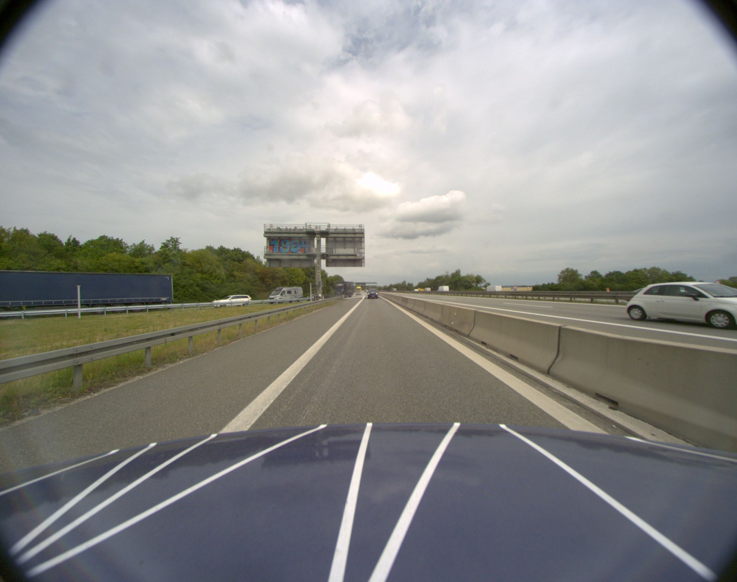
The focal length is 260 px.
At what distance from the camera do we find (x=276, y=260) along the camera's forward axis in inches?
1501

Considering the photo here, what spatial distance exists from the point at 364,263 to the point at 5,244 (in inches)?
1577

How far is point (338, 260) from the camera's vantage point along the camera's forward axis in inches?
1513

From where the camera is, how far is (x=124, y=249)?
45.2m

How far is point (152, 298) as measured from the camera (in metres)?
27.3

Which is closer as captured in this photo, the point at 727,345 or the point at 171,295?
the point at 727,345

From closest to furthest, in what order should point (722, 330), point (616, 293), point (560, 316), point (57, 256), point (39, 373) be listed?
1. point (39, 373)
2. point (722, 330)
3. point (616, 293)
4. point (560, 316)
5. point (57, 256)

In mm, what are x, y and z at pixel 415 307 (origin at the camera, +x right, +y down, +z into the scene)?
(3124, 945, 17700)

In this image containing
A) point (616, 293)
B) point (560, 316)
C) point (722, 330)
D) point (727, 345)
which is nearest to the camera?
point (727, 345)

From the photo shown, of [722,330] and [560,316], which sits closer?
[722,330]

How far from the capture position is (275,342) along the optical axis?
8679mm

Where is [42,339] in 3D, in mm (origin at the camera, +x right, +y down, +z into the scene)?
(-14538, 2005, 11494)

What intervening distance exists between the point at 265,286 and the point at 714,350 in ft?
167

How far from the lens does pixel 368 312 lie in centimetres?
1831

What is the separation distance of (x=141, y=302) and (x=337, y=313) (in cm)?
2273

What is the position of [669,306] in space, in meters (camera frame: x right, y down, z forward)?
(10.86, 0.47, 9.37)

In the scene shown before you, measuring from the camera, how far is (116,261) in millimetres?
34008

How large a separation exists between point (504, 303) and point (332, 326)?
18774 millimetres

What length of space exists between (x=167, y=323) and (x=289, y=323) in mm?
8417

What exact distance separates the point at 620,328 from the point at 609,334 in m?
1.47

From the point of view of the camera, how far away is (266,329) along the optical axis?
38.8 feet

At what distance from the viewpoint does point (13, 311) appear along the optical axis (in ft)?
70.4

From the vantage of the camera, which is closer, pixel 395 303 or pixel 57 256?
pixel 395 303
